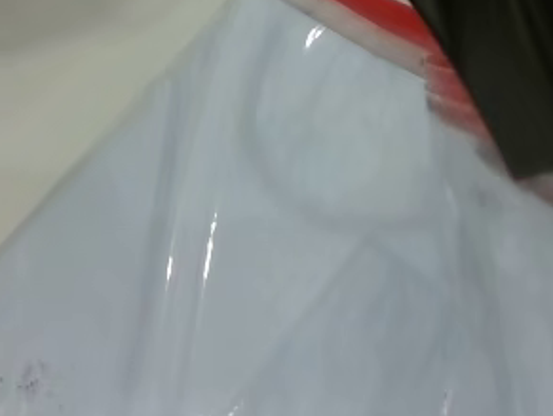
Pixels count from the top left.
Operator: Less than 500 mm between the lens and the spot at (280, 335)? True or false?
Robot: true
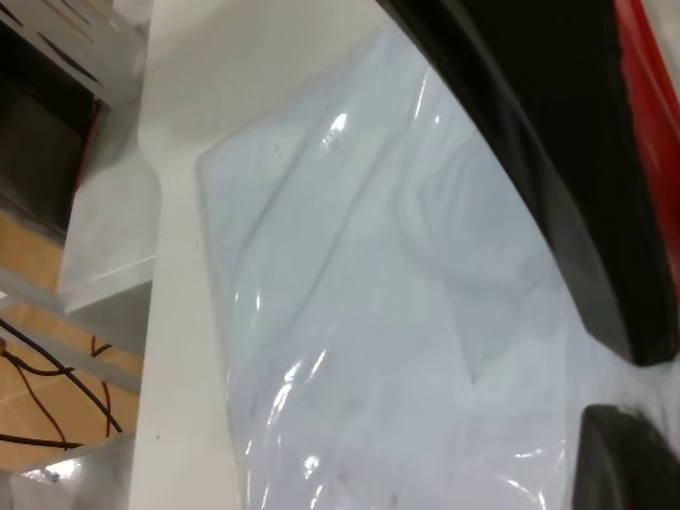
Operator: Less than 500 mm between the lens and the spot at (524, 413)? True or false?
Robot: true
